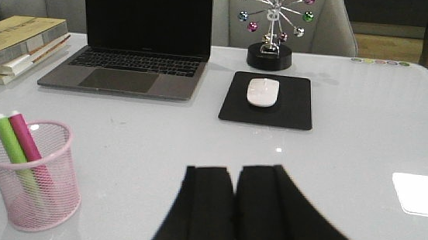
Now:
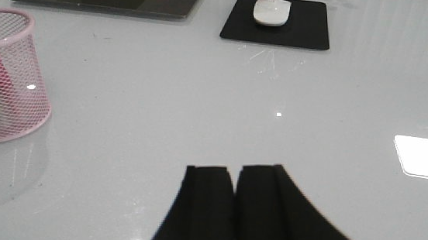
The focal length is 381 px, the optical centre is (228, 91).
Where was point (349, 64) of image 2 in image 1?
[328, 144]
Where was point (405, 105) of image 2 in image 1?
[373, 186]
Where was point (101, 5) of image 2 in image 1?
[116, 89]
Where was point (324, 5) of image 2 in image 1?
[309, 81]
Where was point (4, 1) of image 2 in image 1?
[31, 84]
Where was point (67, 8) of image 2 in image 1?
[86, 91]
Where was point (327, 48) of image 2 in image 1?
[310, 128]
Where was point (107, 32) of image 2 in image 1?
[122, 117]
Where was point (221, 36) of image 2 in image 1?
[219, 117]
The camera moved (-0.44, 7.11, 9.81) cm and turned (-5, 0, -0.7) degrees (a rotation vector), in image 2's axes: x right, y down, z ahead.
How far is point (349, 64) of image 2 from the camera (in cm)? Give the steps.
Same point in image 1: (328, 144)
Lens distortion: small
Corrected for the turn = (328, 144) rotated by (5, 0, 0.7) degrees = (327, 112)
Shift in y = 112 − 64 = 48 px
Pixels from centre = 112 − 91 = 21 px
Depth = (focal length × move down − pixels from centre × move ahead) / shift = (381 × 7.11 − 21 × 9.81) / 48 = (2708.91 − 206.01) / 48 = 2502.9 / 48 = 52.1 cm
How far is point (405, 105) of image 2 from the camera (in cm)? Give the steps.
Same point in image 1: (373, 186)
Lens distortion: small
Corrected for the turn = (373, 186) rotated by (5, 0, 0.7) degrees = (369, 153)
Shift in y = 153 − 105 = 48 px
Pixels from centre = 153 − 91 = 62 px
Depth = (focal length × move down − pixels from centre × move ahead) / shift = (381 × 7.11 − 62 × 9.81) / 48 = (2708.91 − 608.22) / 48 = 2100.69 / 48 = 43.8 cm
